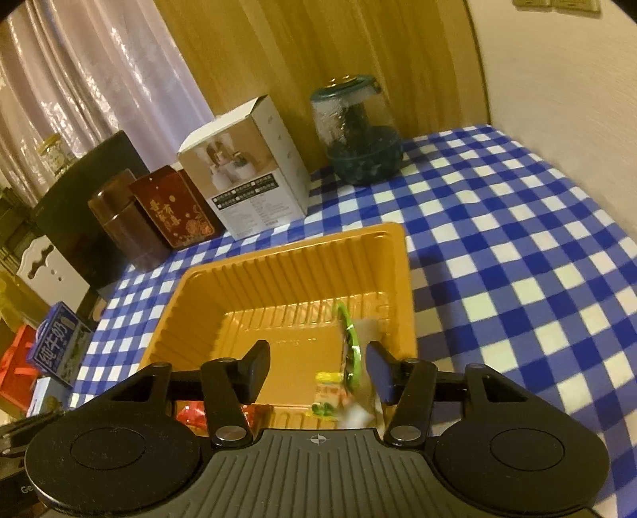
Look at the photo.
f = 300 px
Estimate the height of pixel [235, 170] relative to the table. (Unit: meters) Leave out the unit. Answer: 0.111
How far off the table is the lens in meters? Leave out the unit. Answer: 0.237
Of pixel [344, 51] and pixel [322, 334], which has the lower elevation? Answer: pixel [322, 334]
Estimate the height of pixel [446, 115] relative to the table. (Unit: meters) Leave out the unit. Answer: 0.035
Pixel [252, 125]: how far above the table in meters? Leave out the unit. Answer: 0.161
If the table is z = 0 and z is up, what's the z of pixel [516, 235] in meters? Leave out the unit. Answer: 0.000
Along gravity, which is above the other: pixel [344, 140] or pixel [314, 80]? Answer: pixel [314, 80]
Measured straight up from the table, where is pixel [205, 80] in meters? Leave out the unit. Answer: 0.252
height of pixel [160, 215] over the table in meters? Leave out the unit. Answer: 0.085
